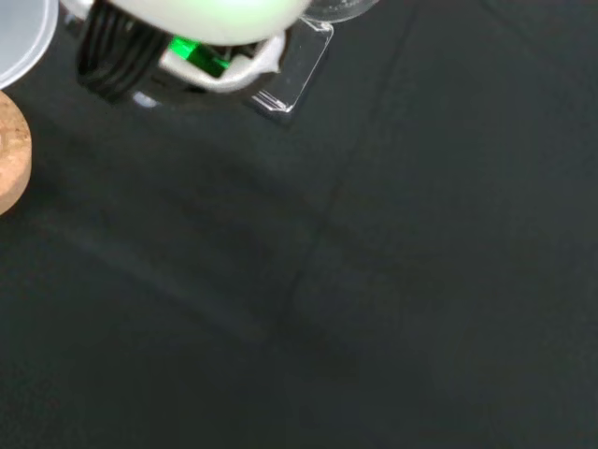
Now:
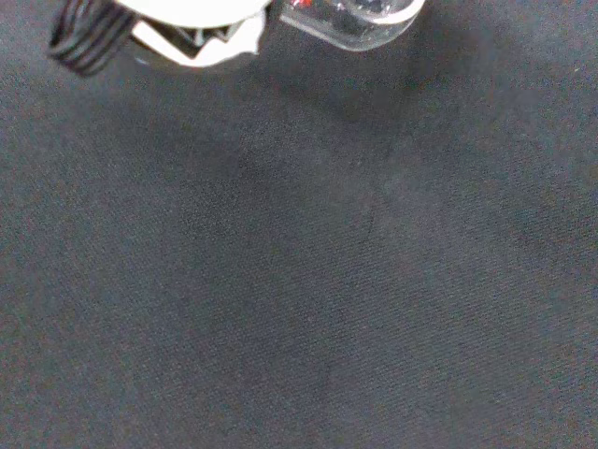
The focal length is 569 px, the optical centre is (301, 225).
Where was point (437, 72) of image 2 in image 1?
[300, 299]
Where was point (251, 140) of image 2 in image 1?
[219, 321]
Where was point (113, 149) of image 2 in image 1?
[162, 317]
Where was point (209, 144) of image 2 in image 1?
[202, 320]
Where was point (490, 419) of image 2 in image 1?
out of view
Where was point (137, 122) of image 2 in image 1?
[173, 305]
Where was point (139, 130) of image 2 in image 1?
[173, 310]
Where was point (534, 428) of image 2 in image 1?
out of view
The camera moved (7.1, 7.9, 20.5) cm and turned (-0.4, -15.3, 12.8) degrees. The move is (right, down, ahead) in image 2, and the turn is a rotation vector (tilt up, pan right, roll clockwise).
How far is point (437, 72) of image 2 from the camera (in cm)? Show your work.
In image 1: (300, 299)
Lens distortion: small
With the camera's turn undone = (300, 299) rotated by (0.4, 15.3, -12.8) degrees = (471, 279)
Disparity in y = 279 - 72 = 207 px
Pixels from centre = 279 - 225 = 54 px
Depth = (focal length * move down - pixels from centre * move ahead) / disparity = (569 * 7.9 - 54 * 20.5) / 207 = (4495.1 - 1107) / 207 = 3388.1 / 207 = 16.4 cm
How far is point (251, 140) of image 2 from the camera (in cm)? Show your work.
In image 1: (219, 321)
Lens distortion: small
With the camera's turn undone = (219, 321) rotated by (0.4, 15.3, -12.8) degrees = (394, 316)
Disparity in y = 316 - 140 = 176 px
Pixels from centre = 316 - 225 = 91 px
Depth = (focal length * move down - pixels from centre * move ahead) / disparity = (569 * 7.9 - 91 * 20.5) / 176 = (4495.1 - 1865.5) / 176 = 2629.6 / 176 = 14.9 cm
